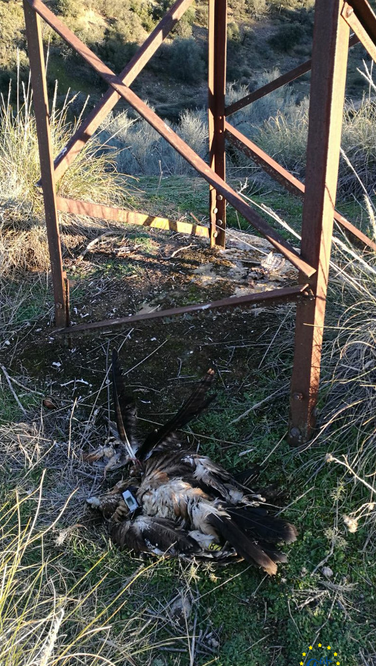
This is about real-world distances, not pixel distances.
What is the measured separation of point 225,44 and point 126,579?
3005 mm

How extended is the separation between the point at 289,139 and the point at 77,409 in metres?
5.32

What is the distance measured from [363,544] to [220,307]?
112 cm

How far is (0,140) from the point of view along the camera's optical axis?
4609 millimetres

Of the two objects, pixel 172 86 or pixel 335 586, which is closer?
pixel 335 586

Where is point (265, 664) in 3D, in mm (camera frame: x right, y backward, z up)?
(259, -1868, -1112)

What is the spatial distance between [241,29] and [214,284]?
72.3ft

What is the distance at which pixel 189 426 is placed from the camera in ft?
9.02

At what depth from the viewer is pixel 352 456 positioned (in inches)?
93.5

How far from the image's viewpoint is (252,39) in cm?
2188

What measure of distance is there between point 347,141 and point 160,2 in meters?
19.1

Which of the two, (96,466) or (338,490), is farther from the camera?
(96,466)

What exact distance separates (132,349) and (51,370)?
49cm

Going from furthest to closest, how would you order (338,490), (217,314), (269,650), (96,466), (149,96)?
(149,96)
(217,314)
(96,466)
(338,490)
(269,650)

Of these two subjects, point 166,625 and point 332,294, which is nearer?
point 166,625

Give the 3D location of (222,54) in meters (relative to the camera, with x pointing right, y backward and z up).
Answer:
(0.22, -3.39, 1.75)

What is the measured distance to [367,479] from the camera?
229 centimetres

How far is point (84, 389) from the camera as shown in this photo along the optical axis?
10.1ft

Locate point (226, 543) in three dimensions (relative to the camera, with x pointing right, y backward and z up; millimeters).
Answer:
(152, -2172, -824)

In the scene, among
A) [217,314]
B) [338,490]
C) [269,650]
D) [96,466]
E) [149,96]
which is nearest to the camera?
[269,650]

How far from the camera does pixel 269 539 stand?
2.13 m

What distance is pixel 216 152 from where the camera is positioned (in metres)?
3.74

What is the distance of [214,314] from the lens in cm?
331
